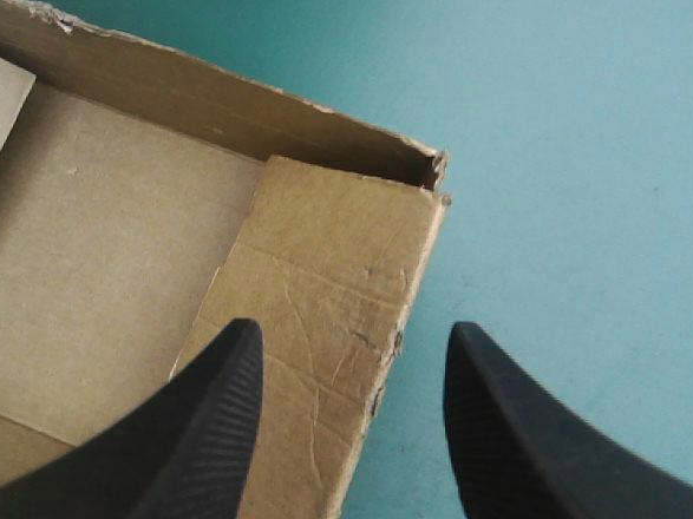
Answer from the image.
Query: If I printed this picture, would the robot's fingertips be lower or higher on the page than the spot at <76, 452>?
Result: Higher.
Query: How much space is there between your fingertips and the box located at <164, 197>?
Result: 23.0cm.
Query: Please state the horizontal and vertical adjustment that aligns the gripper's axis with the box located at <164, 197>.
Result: Left by 10.4cm and down by 3.6cm.
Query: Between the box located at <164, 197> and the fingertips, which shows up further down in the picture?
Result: The fingertips.
